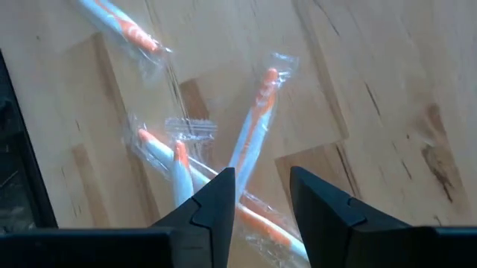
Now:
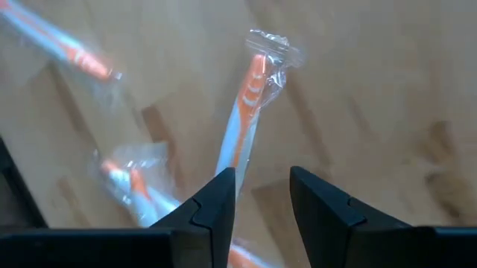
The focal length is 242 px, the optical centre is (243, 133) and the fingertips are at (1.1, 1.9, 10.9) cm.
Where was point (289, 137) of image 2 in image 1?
[314, 113]
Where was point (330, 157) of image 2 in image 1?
[347, 132]
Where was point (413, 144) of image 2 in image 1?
[412, 121]
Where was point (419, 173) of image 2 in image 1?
[417, 145]
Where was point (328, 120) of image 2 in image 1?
[347, 99]
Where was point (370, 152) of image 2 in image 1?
[380, 127]
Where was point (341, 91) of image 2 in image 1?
[359, 75]
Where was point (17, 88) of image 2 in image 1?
[55, 55]
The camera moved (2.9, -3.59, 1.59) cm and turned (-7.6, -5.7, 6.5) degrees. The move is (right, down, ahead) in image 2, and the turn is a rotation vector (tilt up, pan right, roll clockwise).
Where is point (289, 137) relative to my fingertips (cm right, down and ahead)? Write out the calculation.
Match in image 1: (314, 113)
Lens distortion: small
Corrected for the turn = (314, 113) rotated by (7.6, 5.7, -6.5) degrees = (338, 69)
Parallax in y = 69 - 137 = -68 px
Pixels from centre = 69 - 133 = -64 px
Depth = (focal length * move down - pixels from centre * move ahead) / parallax = (242 * (-3.59) - (-64) * 1.59) / (-68) = (-868.78 - (-101.76)) / (-68) = -767.02 / (-68) = 11.3 cm
Right of the camera = (x - centre x) * depth / focal length = (289 - 243) * 11.3 / 242 = 2.1 cm
Down from the camera = (y - centre y) * depth / focal length = (137 - 133) * 11.3 / 242 = 0.2 cm
Offset = (right, down, depth) - fingertips = (2.1, 0.2, 11.3) - (1.1, 1.9, 10.9) = (1.0, -1.7, 0.4) cm
Between the fingers? maybe
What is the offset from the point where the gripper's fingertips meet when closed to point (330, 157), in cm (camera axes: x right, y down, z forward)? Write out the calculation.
Match in image 1: (347, 132)
Lens distortion: small
Corrected for the turn = (347, 132) rotated by (7.6, 5.7, -6.5) degrees = (376, 85)
Parallax in y = 85 - 157 = -72 px
Pixels from centre = 85 - 133 = -48 px
Depth = (focal length * move down - pixels from centre * move ahead) / parallax = (242 * (-3.59) - (-48) * 1.59) / (-72) = (-868.78 - (-76.32)) / (-72) = -792.46 / (-72) = 11.0 cm
Right of the camera = (x - centre x) * depth / focal length = (330 - 243) * 11.0 / 242 = 4.0 cm
Down from the camera = (y - centre y) * depth / focal length = (157 - 133) * 11.0 / 242 = 1.1 cm
Offset = (right, down, depth) - fingertips = (4.0, 1.1, 11.0) - (1.1, 1.9, 10.9) = (2.9, -0.8, 0.1) cm
Between the fingers? maybe
